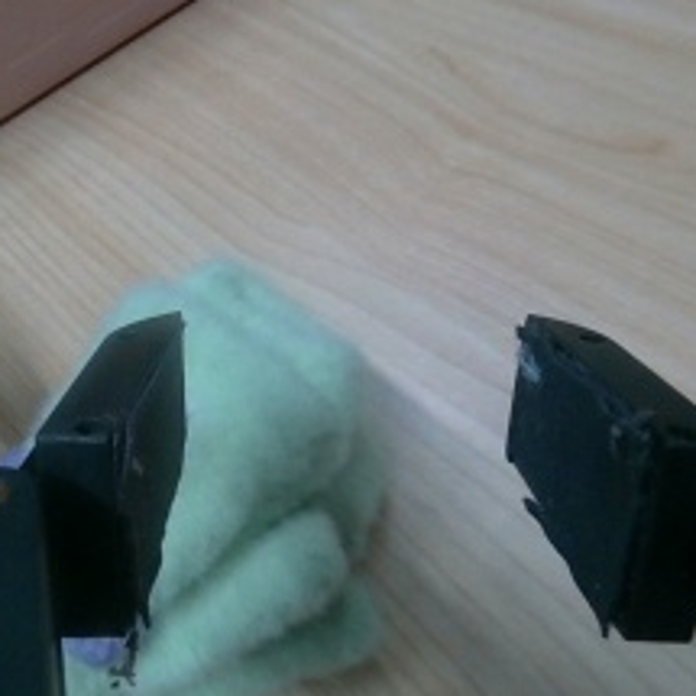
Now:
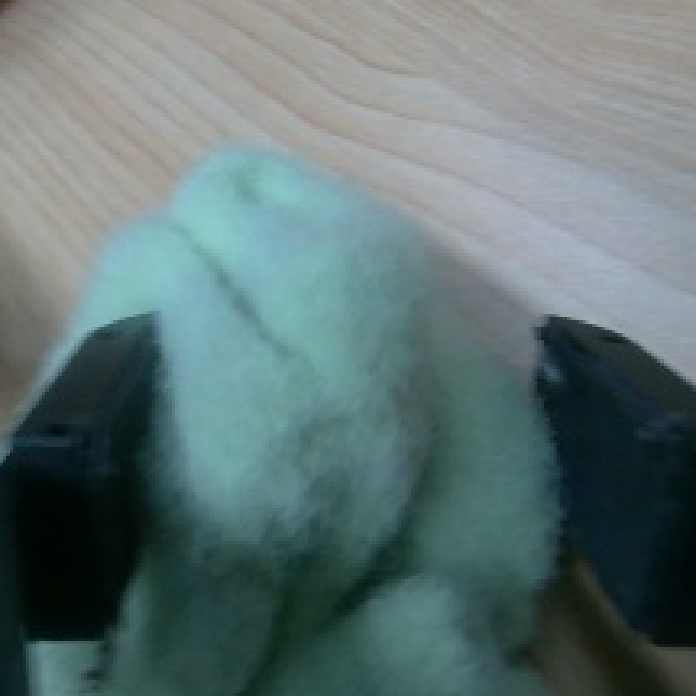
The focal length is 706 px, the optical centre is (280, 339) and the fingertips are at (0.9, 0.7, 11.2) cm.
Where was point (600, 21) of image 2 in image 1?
[421, 207]
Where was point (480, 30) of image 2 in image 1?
[350, 203]
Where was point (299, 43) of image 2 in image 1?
[231, 194]
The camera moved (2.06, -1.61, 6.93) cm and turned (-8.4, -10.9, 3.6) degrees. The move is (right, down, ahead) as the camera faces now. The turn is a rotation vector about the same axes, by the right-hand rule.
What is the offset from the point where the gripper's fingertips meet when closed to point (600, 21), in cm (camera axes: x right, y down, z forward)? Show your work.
In image 1: (421, 207)
Lens distortion: small
With the camera's turn undone = (421, 207) rotated by (8.4, 10.9, -3.6) degrees = (564, 70)
Disparity in y = 70 − 21 = 49 px
Pixels from centre = 70 − 339 = -269 px
Depth = (focal length × move down − pixels from centre × move ahead) ÷ disparity = (706 × (-1.61) − (-269) × 6.93) ÷ 49 = (-1136.66 − (-1864.17)) ÷ 49 = 727.51 ÷ 49 = 14.8 cm
Right of the camera = (x − centre x) × depth ÷ focal length = (600 − 280) × 14.8 ÷ 706 = 6.7 cm
Down from the camera = (y − centre y) × depth ÷ focal length = (21 − 339) × 14.8 ÷ 706 = -6.7 cm
From the fingertips = (right, down, depth) − fingertips = (6.7, -6.7, 14.8) − (0.9, 0.7, 11.2) = (5.8, -7.4, 3.6) cm
Between the fingers? no
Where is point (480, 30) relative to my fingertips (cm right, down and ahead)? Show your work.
In image 1: (350, 203)
Lens distortion: small
With the camera's turn undone = (350, 203) rotated by (8.4, 10.9, -3.6) degrees = (483, 75)
Disparity in y = 75 − 30 = 45 px
Pixels from centre = 75 − 339 = -264 px
Depth = (focal length × move down − pixels from centre × move ahead) ÷ disparity = (706 × (-1.61) − (-264) × 6.93) ÷ 45 = (-1136.66 − (-1829.52)) ÷ 45 = 692.86 ÷ 45 = 15.4 cm
Right of the camera = (x − centre x) × depth ÷ focal length = (480 − 280) × 15.4 ÷ 706 = 4.4 cm
Down from the camera = (y − centre y) × depth ÷ focal length = (30 − 339) × 15.4 ÷ 706 = -6.7 cm
From the fingertips = (right, down, depth) − fingertips = (4.4, -6.7, 15.4) − (0.9, 0.7, 11.2) = (3.5, -7.4, 4.2) cm
Between the fingers? no
